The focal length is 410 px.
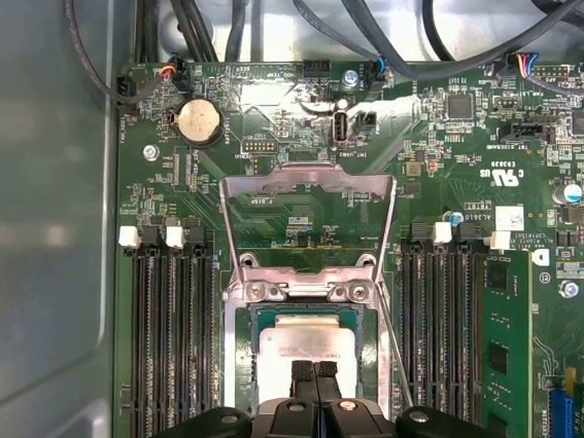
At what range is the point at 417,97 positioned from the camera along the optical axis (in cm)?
19.3

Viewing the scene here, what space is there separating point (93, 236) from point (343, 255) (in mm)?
112

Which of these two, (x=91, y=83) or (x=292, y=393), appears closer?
(x=292, y=393)

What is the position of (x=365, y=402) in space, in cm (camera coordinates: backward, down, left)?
(-11.8, 5.3, -2.1)

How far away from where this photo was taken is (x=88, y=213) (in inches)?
6.80

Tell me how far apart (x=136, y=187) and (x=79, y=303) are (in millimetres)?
58

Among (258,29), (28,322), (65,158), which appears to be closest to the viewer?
(28,322)

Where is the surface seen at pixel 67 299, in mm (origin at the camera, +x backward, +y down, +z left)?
(-157, 31, 87)

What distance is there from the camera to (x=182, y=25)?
8.16 inches

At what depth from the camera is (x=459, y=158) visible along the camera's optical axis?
0.191 m

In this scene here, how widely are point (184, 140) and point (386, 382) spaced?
0.480 ft

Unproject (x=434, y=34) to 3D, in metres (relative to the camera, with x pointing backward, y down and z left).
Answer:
(-0.199, -0.090, -0.069)

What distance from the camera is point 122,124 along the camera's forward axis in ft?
0.639

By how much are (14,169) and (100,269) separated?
0.223 ft

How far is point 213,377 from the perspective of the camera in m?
0.187

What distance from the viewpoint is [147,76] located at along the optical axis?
195 mm

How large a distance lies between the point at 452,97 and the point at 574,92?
5.1cm

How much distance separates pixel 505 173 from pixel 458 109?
3.7 cm

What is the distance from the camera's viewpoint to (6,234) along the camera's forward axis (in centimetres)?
12.5

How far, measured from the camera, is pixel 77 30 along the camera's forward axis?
16.3 cm

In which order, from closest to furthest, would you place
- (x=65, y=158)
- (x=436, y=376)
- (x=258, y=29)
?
(x=65, y=158), (x=436, y=376), (x=258, y=29)

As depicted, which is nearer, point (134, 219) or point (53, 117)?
point (53, 117)

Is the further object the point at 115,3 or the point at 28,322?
the point at 115,3
